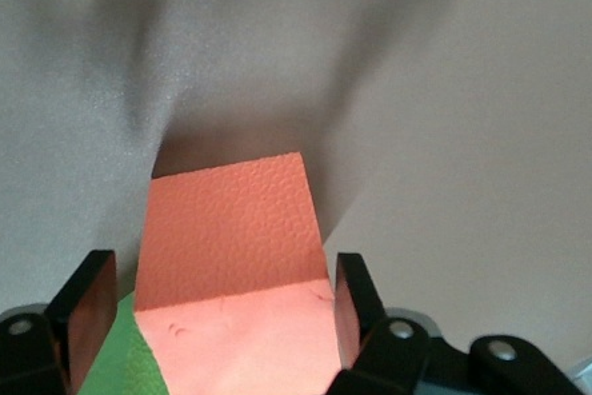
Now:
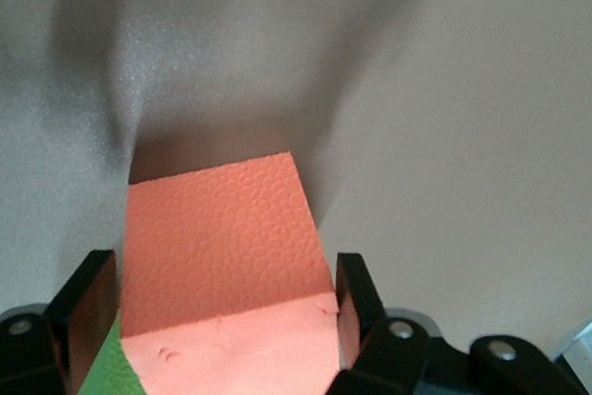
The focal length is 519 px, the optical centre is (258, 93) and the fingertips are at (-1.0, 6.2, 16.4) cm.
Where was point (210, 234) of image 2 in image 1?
[220, 224]
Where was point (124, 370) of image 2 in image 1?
[138, 342]
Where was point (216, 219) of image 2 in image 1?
[227, 211]
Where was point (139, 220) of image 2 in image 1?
[158, 211]
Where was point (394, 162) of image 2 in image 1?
[403, 171]
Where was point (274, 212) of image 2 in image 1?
[279, 206]
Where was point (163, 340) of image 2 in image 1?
[173, 316]
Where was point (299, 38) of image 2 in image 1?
[323, 36]
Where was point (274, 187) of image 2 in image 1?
[282, 183]
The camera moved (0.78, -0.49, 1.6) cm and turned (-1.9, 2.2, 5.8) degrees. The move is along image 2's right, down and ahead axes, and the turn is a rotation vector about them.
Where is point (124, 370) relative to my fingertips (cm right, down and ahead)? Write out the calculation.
Same point in image 1: (138, 342)
Lens distortion: small
With the camera's turn undone = (138, 342) rotated by (1.9, -2.2, -5.8) degrees = (144, 335)
Shift in y = 335 − 370 = -35 px
Pixels from centre = 335 − 93 = 242 px
Depth = (focal length × move down − pixels from centre × move ahead) / shift = (519 × (-0.49) − 242 × 1.6) / (-35) = (-254.31 − 387.2) / (-35) = -641.51 / (-35) = 18.3 cm
Right of the camera ≈ -4.8 cm
Down from the camera ≈ 9.9 cm
Offset = (right, down, depth) − fingertips = (-4.8, 9.9, 18.3) − (-1.0, 6.2, 16.4) = (-3.8, 3.7, 1.9) cm
Between the fingers? no
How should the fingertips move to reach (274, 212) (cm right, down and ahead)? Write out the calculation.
Same point in image 1: (279, 206)
Lens distortion: small
With the camera's turn undone = (279, 206) rotated by (1.9, -2.2, -5.8) degrees = (269, 186)
Shift in y = 186 − 212 = -26 px
Pixels from centre = 186 − 93 = 93 px
Depth = (focal length × move down − pixels from centre × move ahead) / shift = (519 × (-0.49) − 93 × 1.6) / (-26) = (-254.31 − 148.8) / (-26) = -403.11 / (-26) = 15.5 cm
Right of the camera = (x − centre x) × depth / focal length = (274 − 258) × 15.5 / 519 = 0.5 cm
Down from the camera = (y − centre y) × depth / focal length = (212 − 93) × 15.5 / 519 = 3.6 cm
Offset = (right, down, depth) − fingertips = (0.5, 3.6, 15.5) − (-1.0, 6.2, 16.4) = (1.5, -2.6, -0.9) cm
Between the fingers? no
